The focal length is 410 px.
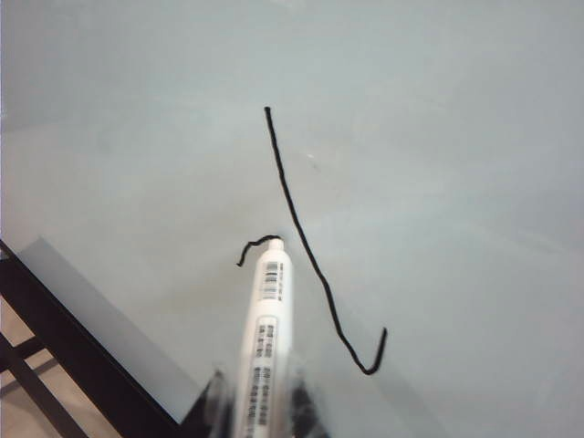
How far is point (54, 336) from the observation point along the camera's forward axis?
421 millimetres

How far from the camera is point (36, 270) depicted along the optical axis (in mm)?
451

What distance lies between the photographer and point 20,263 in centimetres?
48.8

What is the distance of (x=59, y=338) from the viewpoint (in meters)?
0.419

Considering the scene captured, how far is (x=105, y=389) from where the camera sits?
0.382 m

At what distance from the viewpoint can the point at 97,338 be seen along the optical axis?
0.406m

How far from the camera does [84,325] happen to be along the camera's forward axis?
16.30 inches

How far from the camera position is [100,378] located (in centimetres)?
39.0

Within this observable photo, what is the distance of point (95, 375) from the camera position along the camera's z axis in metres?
0.392
